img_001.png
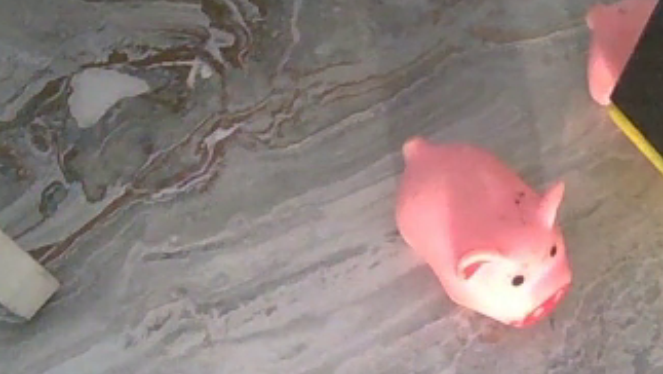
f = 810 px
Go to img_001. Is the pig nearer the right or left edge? right
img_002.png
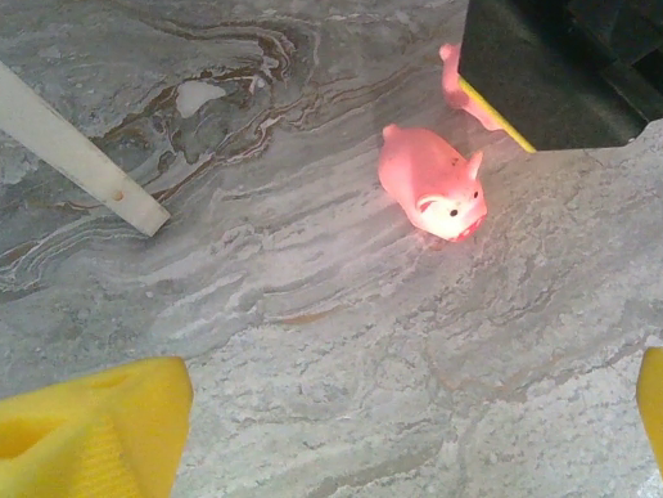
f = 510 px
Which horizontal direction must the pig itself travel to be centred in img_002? left
